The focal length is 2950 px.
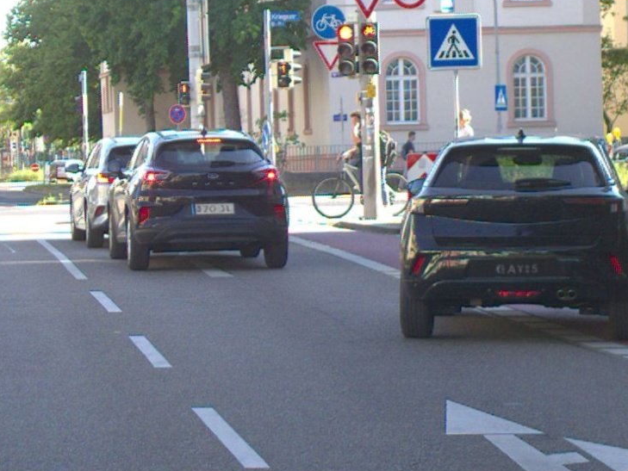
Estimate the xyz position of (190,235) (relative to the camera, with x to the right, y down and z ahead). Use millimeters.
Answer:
(-1329, 4, 31754)

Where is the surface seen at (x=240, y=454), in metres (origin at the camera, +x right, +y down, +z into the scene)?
(-0.36, 1.06, 14.35)

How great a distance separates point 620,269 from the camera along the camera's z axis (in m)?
21.1

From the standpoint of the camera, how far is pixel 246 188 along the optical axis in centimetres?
3177

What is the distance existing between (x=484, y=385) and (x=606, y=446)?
138 inches

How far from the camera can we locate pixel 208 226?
104ft

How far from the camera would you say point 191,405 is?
1706 centimetres

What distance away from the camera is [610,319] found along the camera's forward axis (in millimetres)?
21614

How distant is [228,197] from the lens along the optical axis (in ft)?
104

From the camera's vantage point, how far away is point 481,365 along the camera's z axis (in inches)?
781

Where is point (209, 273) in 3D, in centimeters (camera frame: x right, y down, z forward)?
(-109, 40, 3105)

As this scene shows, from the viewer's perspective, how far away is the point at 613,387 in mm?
18208

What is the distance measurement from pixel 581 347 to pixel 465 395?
12.7ft

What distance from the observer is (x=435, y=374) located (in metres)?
19.2
